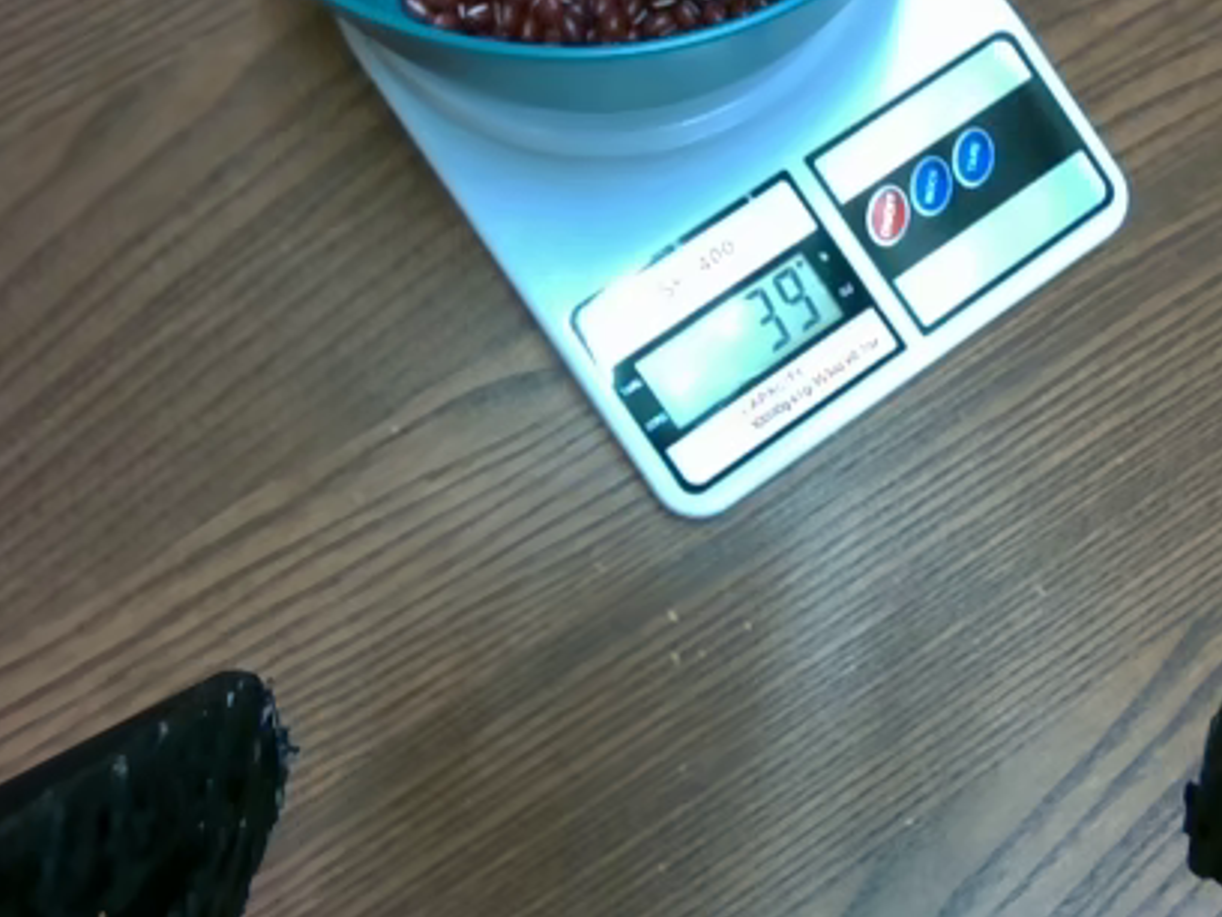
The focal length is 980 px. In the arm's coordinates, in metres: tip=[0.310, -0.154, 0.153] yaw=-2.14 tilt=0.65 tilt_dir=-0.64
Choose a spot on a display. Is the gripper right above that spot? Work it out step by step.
Display: at (744, 337)
Going straight down, the gripper lands at: (718, 632)
Error right in the image: about 0.004 m
Error up in the image: about 0.074 m
Image right, in the arm's axes = (cos(yaw), sin(yaw)) = (cos(-2.14), sin(-2.14)) = (-0.539, -0.842)
Image up, in the arm's axes = (-sin(yaw), cos(yaw)) = (0.842, -0.539)
Move = error right * image right + error up * image up = 0.004 * (-0.539, -0.842) + 0.074 * (0.842, -0.539) = (0.060, -0.043) m
Goal = tip + move = (0.310, -0.154) + (0.060, -0.043) = (0.370, -0.197) m
Length of the move = sqrt(0.060^2 + (-0.043)^2) = 0.074 m
Lined up (within 0.02 m)? 0.074 >= 0.02, so no
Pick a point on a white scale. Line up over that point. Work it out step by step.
White scale: at (771, 238)
Going straight down, the gripper lands at: (718, 632)
Error right in the image: about 0.010 m
Error up in the image: about 0.099 m
Image right, in the arm's axes = (cos(yaw), sin(yaw)) = (cos(-2.14), sin(-2.14)) = (-0.539, -0.842)
Image up, in the arm's axes = (-sin(yaw), cos(yaw)) = (0.842, -0.539)
Move = error right * image right + error up * image up = 0.010 * (-0.539, -0.842) + 0.099 * (0.842, -0.539) = (0.078, -0.062) m
Goal = tip + move = (0.310, -0.154) + (0.078, -0.062) = (0.388, -0.216) m
Length of the move = sqrt(0.078^2 + (-0.062)^2) = 0.100 m
Already lined up (within 0.02 m)? 0.100 >= 0.02, so no
